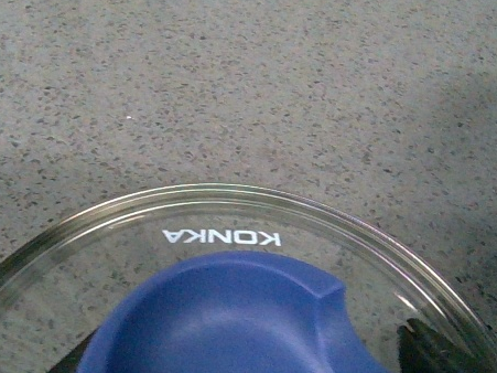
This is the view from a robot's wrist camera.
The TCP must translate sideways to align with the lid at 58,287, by 5.8 cm left.
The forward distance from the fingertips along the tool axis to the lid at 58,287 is 3.2 cm.
